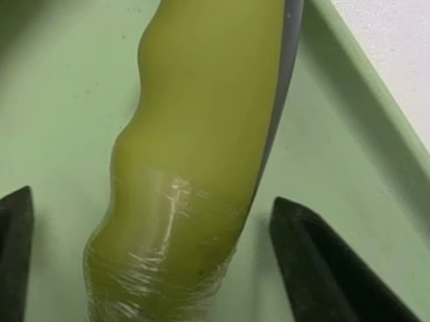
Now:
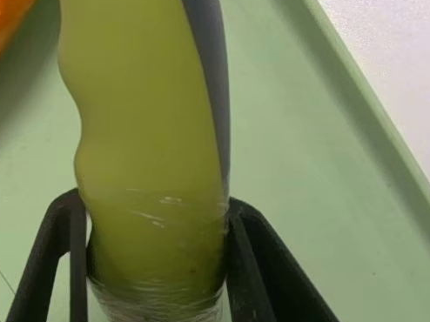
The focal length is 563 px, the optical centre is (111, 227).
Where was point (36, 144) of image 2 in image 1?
out of view
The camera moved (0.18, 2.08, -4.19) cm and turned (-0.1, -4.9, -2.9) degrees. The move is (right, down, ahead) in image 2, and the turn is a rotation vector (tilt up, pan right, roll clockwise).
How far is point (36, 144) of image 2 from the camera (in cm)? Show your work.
Same point in image 1: out of view, so can't triangulate
Depth ≈ 19.0 cm
